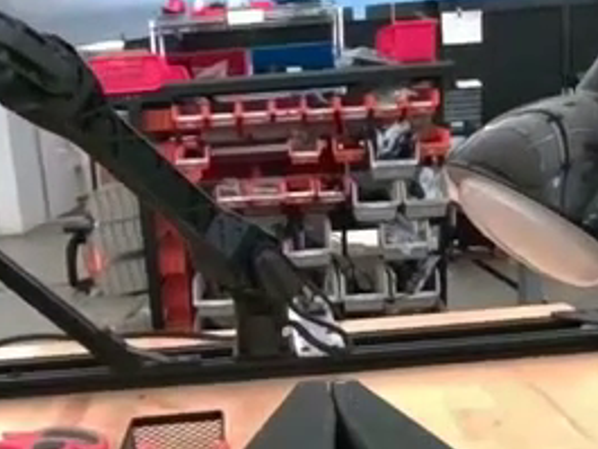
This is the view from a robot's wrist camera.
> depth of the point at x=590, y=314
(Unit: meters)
0.81 metres
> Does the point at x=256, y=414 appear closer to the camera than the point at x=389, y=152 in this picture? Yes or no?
yes
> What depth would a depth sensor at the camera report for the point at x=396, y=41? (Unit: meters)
2.36 metres
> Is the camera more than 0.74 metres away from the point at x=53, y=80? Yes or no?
no
